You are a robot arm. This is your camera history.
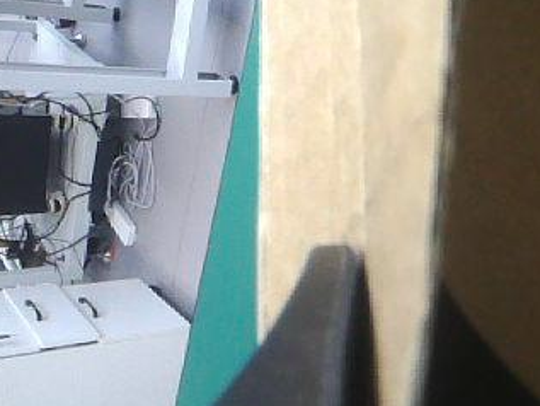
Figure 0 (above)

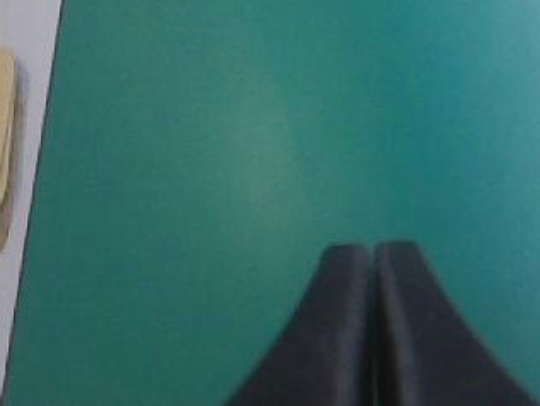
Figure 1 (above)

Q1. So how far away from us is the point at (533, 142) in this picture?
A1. Around 0.45 metres.

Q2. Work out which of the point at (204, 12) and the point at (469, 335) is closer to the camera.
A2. The point at (469, 335).

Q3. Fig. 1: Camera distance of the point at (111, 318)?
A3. Around 0.53 metres.

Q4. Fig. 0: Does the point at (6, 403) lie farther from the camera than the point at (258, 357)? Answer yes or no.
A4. Yes.

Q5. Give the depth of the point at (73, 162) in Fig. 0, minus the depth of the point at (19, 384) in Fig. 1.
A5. 1.94 metres.

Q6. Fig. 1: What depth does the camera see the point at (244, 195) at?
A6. Around 0.52 metres.

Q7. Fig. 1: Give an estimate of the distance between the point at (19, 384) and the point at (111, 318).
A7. Around 0.07 metres.

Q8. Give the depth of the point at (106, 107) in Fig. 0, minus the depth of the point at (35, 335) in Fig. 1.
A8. 1.81 metres.

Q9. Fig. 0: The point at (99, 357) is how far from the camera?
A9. Around 2.02 metres.

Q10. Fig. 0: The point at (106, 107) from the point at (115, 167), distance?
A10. Around 0.18 metres.

